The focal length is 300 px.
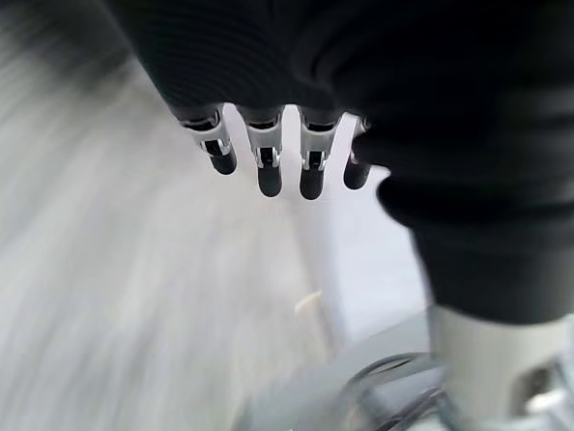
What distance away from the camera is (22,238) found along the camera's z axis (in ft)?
1.83

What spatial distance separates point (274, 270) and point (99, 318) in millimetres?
536

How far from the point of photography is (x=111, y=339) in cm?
58.0

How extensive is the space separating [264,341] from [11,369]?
53.4 cm

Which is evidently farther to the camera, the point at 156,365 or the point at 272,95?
the point at 156,365

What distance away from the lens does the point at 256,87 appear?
0.07 m

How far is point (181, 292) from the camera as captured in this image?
72.4cm

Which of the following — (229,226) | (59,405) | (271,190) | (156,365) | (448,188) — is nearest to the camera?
(448,188)

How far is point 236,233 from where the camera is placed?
0.96 meters

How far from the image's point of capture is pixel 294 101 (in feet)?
0.27

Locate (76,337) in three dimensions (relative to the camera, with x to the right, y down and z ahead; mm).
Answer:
(-375, 219, 544)

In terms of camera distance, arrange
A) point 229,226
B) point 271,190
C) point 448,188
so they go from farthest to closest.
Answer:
1. point 229,226
2. point 271,190
3. point 448,188

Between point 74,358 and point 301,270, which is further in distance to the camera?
point 301,270

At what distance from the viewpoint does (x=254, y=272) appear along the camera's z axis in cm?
93.7

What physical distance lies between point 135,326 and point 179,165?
0.47 meters

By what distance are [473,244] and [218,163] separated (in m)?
0.13

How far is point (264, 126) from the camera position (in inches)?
5.23

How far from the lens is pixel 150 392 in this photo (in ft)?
1.90

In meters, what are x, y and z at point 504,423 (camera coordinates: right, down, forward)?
(0.106, 0.101, 0.137)

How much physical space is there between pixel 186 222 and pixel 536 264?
32.89 inches

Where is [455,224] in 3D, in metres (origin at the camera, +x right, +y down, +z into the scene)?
(0.037, 0.002, 0.064)

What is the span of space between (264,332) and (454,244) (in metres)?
0.86

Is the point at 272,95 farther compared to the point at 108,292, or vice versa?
the point at 108,292
